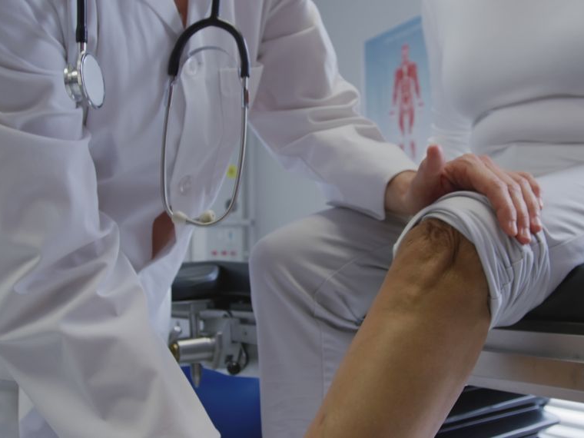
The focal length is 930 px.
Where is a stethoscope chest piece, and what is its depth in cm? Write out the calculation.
Position in the image: (85, 81)
Edge pixels: (79, 51), (90, 106)
Size in pixels = √((90 - 79)² + (106 - 51)²) = 56 px
Physical size ≈ 6.5 cm
Distance = focal length × physical size / size in pixels = 930 × 6.5 / 56 = 107.9 cm
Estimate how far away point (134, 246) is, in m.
1.262
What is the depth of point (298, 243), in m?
1.331
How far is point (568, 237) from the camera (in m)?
1.170
